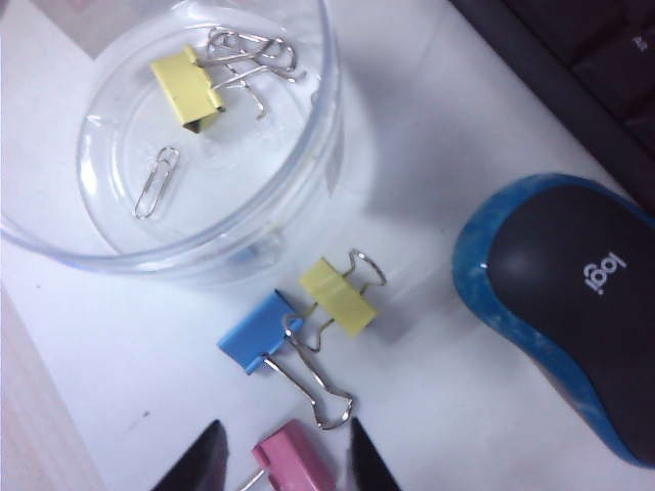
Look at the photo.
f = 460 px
Q1. Please identify whether the keyboard located at (583,53) or the blue clip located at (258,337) is farther from the gripper's fingertips.
A1. keyboard

Q2. Is the mouse to the left of the parallel jaws? Write 1 for yes and 0 for no.
A2. 0

Q3. In the image, to move the keyboard located at (583,53) to the mouse, is the direction down or up?
A3. down

